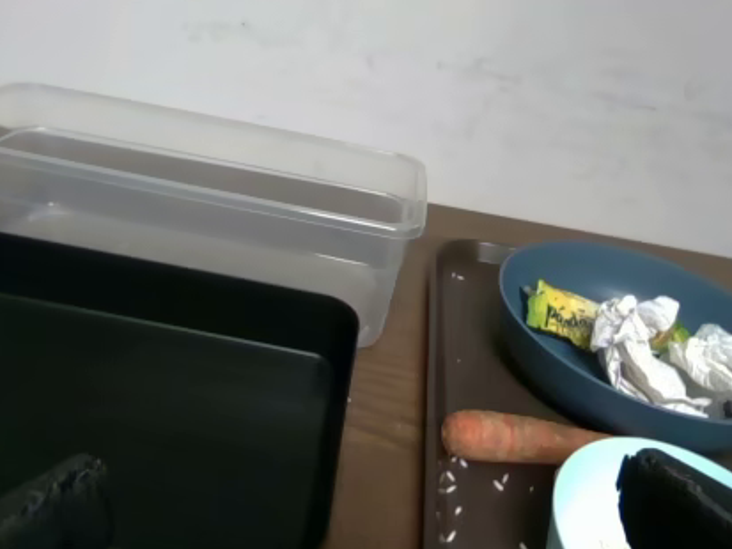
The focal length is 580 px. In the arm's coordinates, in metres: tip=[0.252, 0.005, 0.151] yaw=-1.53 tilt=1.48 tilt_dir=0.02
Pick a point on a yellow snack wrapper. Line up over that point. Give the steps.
Yellow snack wrapper: pixel (560, 312)
Going straight down, the gripper lands: below the image
Gap right in the image ≈ 0.178 m
Gap up in the image ≈ 0.291 m
Image right, in the arm's axes = (cos(yaw), sin(yaw)) = (cos(-1.53), sin(-1.53)) = (0.041, -0.999)
Image up, in the arm's axes = (-sin(yaw), cos(yaw)) = (0.999, 0.041)
Move = gap right * image right + gap up * image up = 0.178 * (0.041, -0.999) + 0.291 * (0.999, 0.041) = (0.298, -0.166) m
Target = tip + move = (0.252, 0.005) + (0.298, -0.166) = (0.550, -0.161) m
Distance to move = sqrt(0.298^2 + (-0.166)^2) = 0.341 m
Lined up to begin with (within 0.02 m)? 0.341 >= 0.02, so no
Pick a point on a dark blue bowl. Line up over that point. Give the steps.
Dark blue bowl: pixel (603, 271)
Going straight down, the gripper lands: below the image
Gap right in the image ≈ 0.226 m
Gap up in the image ≈ 0.344 m
Image right, in the arm's axes = (cos(yaw), sin(yaw)) = (cos(-1.53), sin(-1.53)) = (0.041, -0.999)
Image up, in the arm's axes = (-sin(yaw), cos(yaw)) = (0.999, 0.041)
Move = gap right * image right + gap up * image up = 0.226 * (0.041, -0.999) + 0.344 * (0.999, 0.041) = (0.353, -0.212) m
Target = tip + move = (0.252, 0.005) + (0.353, -0.212) = (0.605, -0.207) m
Distance to move = sqrt(0.353^2 + (-0.212)^2) = 0.412 m
Lined up to begin with (within 0.02 m)? 0.412 >= 0.02, so no
